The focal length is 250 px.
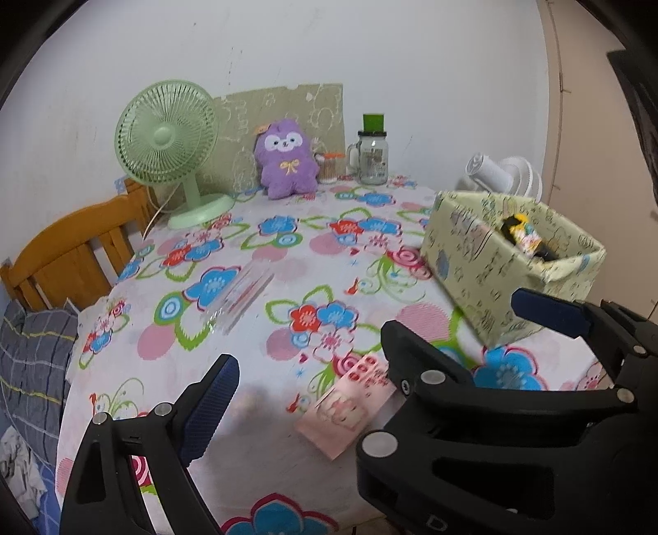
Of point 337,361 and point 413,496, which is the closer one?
point 413,496

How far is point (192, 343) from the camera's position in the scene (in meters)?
0.23

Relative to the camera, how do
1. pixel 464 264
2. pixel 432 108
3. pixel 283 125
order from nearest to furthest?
pixel 464 264
pixel 283 125
pixel 432 108

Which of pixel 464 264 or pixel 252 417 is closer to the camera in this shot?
pixel 252 417

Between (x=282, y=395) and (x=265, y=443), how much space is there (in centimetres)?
4.3

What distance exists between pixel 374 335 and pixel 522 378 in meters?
0.15

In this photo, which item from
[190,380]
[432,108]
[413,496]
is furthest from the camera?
[432,108]

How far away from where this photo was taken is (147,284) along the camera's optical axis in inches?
12.56

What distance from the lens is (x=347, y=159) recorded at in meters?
0.67

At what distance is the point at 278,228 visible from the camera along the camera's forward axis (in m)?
0.42

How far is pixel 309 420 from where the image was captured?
164mm

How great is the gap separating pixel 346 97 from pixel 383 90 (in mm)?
120

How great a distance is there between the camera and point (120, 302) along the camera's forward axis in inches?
11.27

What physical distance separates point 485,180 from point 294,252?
694mm

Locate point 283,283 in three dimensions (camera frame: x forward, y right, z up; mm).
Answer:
(302, -57, 4)

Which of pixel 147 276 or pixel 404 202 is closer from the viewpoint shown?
pixel 147 276

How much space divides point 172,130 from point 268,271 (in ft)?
1.09

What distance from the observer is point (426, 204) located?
488 millimetres

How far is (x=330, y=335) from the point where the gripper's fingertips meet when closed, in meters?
0.11

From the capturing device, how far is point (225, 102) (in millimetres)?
482

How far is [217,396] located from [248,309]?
0.19 metres

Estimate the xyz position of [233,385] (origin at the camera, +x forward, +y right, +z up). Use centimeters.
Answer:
(10.5, -4.5, -4.6)

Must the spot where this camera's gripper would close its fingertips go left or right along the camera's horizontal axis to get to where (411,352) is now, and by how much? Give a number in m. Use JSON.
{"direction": "right", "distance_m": 0.029}

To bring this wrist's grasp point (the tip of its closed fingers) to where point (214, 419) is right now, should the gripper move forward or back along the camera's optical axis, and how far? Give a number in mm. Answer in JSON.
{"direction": "back", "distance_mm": 48}

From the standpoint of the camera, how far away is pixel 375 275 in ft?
1.00

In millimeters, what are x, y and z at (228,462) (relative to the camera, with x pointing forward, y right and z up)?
(141, -75, -128)

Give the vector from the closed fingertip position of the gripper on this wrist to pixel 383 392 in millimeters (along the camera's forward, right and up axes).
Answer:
(44, 39, -44)
